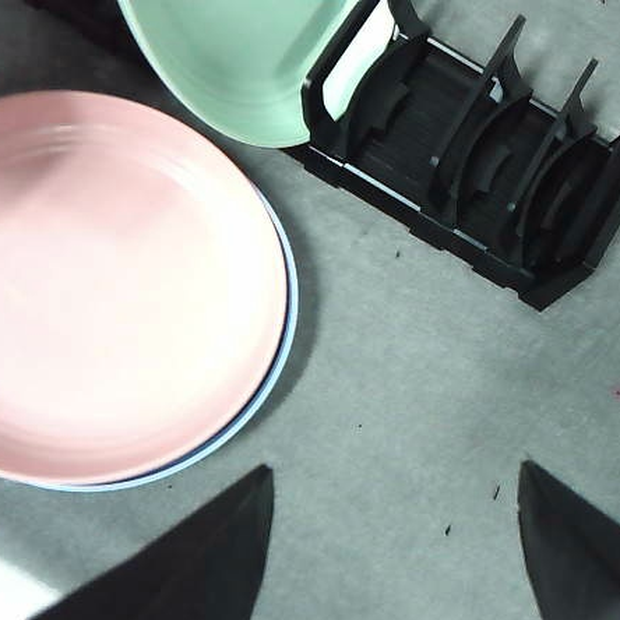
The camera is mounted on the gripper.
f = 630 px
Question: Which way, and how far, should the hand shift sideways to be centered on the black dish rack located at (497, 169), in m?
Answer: Right by 0.063 metres.

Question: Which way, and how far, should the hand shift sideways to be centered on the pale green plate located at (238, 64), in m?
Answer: Left by 0.084 metres.

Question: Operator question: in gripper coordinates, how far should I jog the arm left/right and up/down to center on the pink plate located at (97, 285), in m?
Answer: Left by 0.166 metres, down by 0.030 metres.

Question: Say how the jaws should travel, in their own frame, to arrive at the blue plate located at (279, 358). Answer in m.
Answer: Left by 0.062 metres, down by 0.062 metres, forward by 0.205 metres.

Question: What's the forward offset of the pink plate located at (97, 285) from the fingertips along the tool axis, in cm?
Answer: 23.4 centimetres.

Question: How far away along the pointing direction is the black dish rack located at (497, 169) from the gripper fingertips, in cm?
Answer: 29.6 centimetres.

